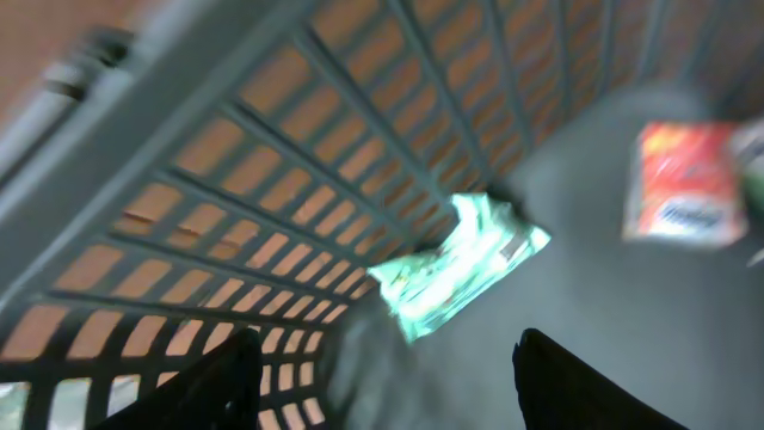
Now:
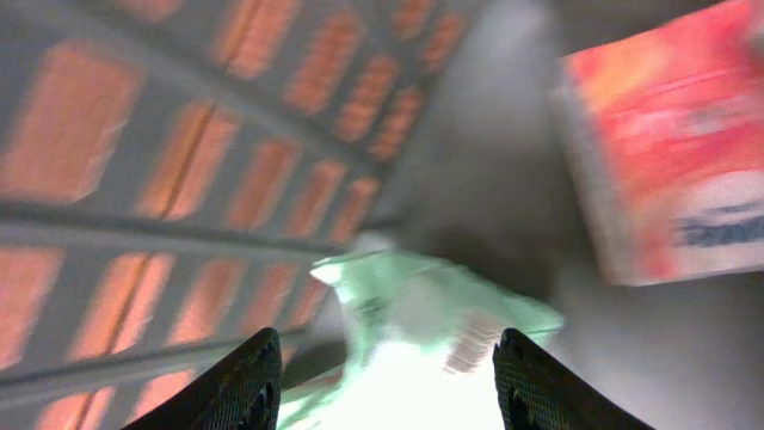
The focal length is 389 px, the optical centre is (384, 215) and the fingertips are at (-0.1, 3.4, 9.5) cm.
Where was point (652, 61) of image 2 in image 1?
[684, 135]
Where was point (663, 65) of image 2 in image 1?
[688, 139]
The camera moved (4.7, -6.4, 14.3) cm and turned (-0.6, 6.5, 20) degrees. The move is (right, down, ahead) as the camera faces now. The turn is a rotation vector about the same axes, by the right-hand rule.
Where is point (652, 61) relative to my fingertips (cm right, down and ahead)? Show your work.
Match in image 1: (684, 135)
Lens distortion: small
With the camera's turn undone = (684, 135) rotated by (0.6, -6.5, -20) degrees = (579, 53)
Disparity in x = 579 − 652 = -73 px
Pixels from centre = 579 − 384 = 195 px
Depth = (focal length × move right − pixels from centre × move ahead) ÷ disparity = (389 × 4.7 − 195 × 14.3) ÷ (-73) = (1828.3 − 2788.5) ÷ (-73) = -960.2 ÷ (-73) = 13.2 cm
Right of the camera = (x − centre x) × depth ÷ focal length = (652 − 384) × 13.2 ÷ 389 = 9.1 cm
Down from the camera = (y − centre y) × depth ÷ focal length = (61 − 215) × 13.2 ÷ 389 = -5.2 cm
Offset = (right, down, depth) − fingertips = (9.1, -5.2, 13.2) − (-0.1, 3.4, 9.5) = (9.2, -8.6, 3.7) cm
Between the fingers? no
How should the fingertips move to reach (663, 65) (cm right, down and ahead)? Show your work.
Match in image 1: (688, 139)
Lens distortion: small
With the camera's turn undone = (688, 139) rotated by (0.6, -6.5, -20) degrees = (583, 55)
Disparity in x = 583 − 663 = -80 px
Pixels from centre = 583 − 384 = 199 px
Depth = (focal length × move right − pixels from centre × move ahead) ÷ disparity = (389 × 4.7 − 199 × 14.3) ÷ (-80) = (1828.3 − 2845.7) ÷ (-80) = -1017.4 ÷ (-80) = 12.7 cm
Right of the camera = (x − centre x) × depth ÷ focal length = (663 − 384) × 12.7 ÷ 389 = 9.1 cm
Down from the camera = (y − centre y) × depth ÷ focal length = (65 − 215) × 12.7 ÷ 389 = -4.9 cm
Offset = (right, down, depth) − fingertips = (9.1, -4.9, 12.7) − (-0.1, 3.4, 9.5) = (9.2, -8.3, 3.2) cm
Between the fingers? no
